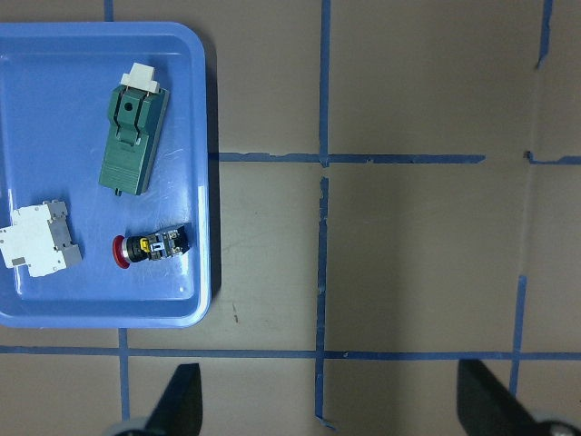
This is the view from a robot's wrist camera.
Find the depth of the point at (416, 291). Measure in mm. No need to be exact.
506 mm
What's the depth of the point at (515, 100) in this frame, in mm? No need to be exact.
468 mm
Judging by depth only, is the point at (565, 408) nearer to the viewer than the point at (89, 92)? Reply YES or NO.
NO
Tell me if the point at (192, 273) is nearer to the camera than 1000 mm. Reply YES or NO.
YES
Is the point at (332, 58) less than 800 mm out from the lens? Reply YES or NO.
YES
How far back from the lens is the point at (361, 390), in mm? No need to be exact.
525 mm
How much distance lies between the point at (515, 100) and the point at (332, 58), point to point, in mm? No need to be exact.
207 mm
